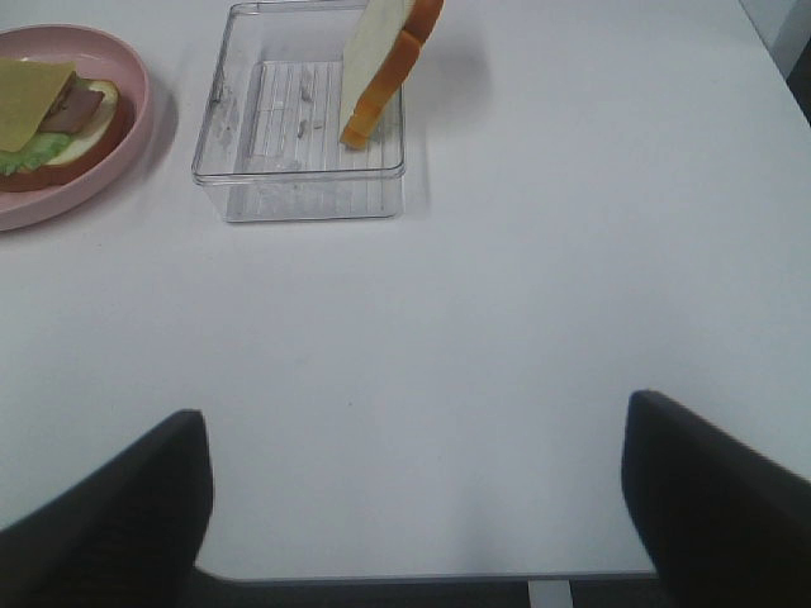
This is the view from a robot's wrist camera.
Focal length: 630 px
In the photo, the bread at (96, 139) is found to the left of the gripper.
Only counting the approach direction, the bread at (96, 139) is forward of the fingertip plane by 0.36 m.
